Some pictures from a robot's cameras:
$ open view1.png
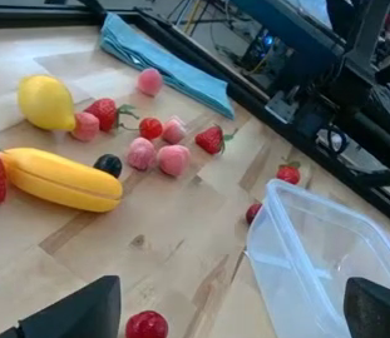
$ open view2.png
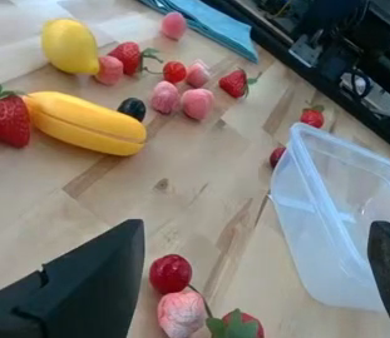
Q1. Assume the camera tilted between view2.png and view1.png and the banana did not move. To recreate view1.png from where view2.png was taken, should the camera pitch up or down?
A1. up

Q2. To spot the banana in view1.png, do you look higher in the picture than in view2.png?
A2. no

